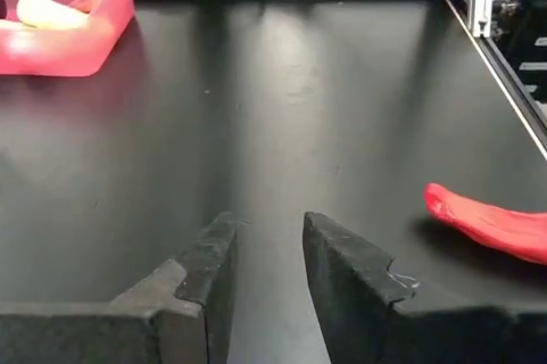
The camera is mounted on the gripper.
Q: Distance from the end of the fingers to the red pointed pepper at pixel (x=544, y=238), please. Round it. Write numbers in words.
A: Twenty-three centimetres
